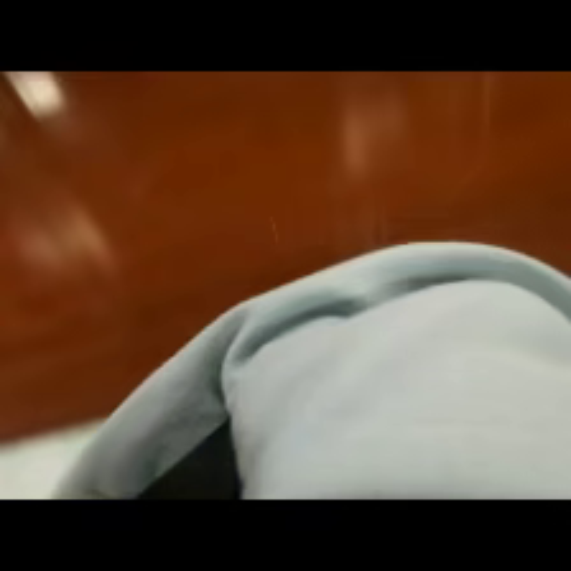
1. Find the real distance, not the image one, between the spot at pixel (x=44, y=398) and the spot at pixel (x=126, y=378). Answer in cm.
8.0 cm
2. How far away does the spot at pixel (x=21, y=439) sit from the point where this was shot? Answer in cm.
53.8 cm
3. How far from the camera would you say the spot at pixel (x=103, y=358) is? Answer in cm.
55.9 cm
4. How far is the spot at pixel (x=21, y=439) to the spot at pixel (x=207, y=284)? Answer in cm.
22.3 cm
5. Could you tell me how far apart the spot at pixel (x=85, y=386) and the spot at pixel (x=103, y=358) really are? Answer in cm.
3.1 cm
